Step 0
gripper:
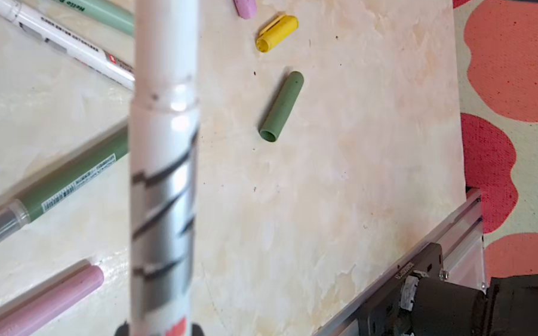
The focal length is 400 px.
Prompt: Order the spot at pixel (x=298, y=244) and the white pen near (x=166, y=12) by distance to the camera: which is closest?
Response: the white pen near (x=166, y=12)

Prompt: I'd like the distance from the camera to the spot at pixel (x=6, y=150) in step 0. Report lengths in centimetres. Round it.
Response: 15 cm

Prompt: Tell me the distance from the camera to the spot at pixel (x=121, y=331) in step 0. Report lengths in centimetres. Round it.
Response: 9 cm

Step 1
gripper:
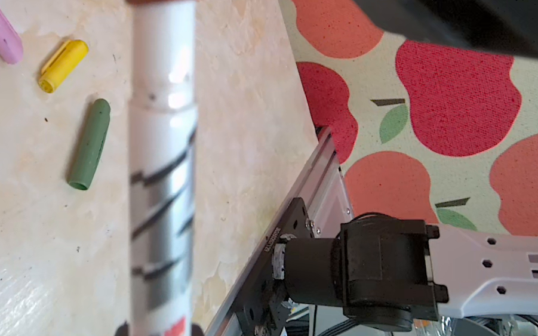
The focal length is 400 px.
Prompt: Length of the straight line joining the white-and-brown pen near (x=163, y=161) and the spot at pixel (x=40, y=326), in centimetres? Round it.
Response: 20 cm

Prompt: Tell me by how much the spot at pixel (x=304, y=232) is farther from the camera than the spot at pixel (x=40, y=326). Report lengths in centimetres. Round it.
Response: 34 cm

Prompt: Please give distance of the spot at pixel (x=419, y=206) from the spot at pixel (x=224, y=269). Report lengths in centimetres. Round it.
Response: 45 cm

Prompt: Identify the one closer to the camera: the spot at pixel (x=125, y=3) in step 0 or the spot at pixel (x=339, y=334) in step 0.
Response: the spot at pixel (x=125, y=3) in step 0

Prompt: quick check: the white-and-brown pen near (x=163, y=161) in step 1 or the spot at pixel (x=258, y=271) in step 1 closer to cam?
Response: the white-and-brown pen near (x=163, y=161) in step 1

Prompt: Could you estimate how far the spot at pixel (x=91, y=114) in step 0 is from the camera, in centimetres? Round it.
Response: 19 cm

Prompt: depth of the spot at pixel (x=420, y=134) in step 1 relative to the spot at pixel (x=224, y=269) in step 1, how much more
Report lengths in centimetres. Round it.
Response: 31 cm

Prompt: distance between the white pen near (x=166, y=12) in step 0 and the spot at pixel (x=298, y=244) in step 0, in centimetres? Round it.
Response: 31 cm

